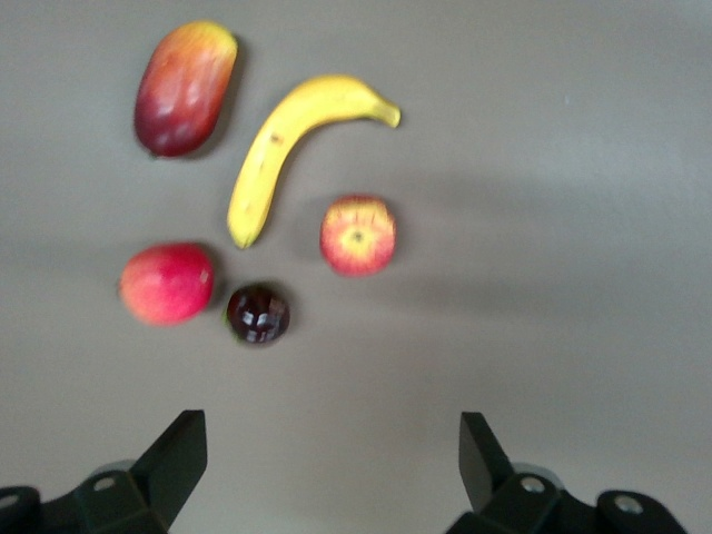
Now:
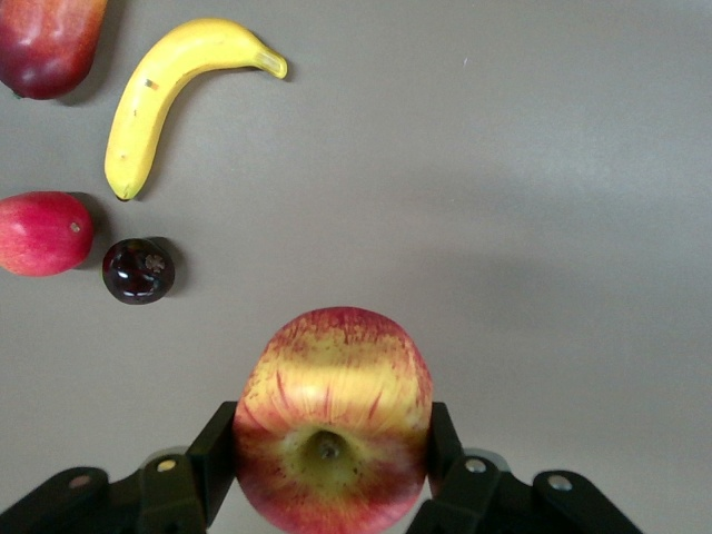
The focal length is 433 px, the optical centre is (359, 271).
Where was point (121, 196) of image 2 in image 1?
[241, 244]
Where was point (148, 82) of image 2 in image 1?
[273, 138]
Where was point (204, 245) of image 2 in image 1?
[314, 286]
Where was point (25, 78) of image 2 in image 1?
[160, 141]
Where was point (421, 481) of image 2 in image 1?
moved
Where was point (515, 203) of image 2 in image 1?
[620, 234]
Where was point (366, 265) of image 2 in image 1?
[472, 300]
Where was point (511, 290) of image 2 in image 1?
[615, 319]
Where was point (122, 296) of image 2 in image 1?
[245, 340]
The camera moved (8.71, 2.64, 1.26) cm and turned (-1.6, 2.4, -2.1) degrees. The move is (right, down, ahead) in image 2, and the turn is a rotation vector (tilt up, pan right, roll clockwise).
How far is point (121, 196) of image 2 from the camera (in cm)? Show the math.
Match in image 1: (241, 244)
Lens distortion: small
With the camera's turn undone = (241, 244) rotated by (1.6, -2.4, 2.1) degrees = (222, 227)
Shift in x = 222 - 121 = 101 px
Pixels from centre = 222 - 359 = -137 px
Depth = (focal length * move right - pixels from centre * move ahead) / shift = (433 * 8.71 - (-137) * 1.26) / 101 = (3771.43 - (-172.62)) / 101 = 3944.05 / 101 = 39.1 cm
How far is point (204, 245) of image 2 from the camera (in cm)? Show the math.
Match in image 1: (314, 286)
Lens distortion: small
With the camera's turn undone = (314, 286) rotated by (1.6, -2.4, 2.1) degrees = (295, 272)
Shift in x = 295 - 204 = 91 px
Pixels from centre = 295 - 359 = -64 px
Depth = (focal length * move right - pixels from centre * move ahead) / shift = (433 * 8.71 - (-64) * 1.26) / 91 = (3771.43 - (-80.64)) / 91 = 3852.07 / 91 = 42.3 cm
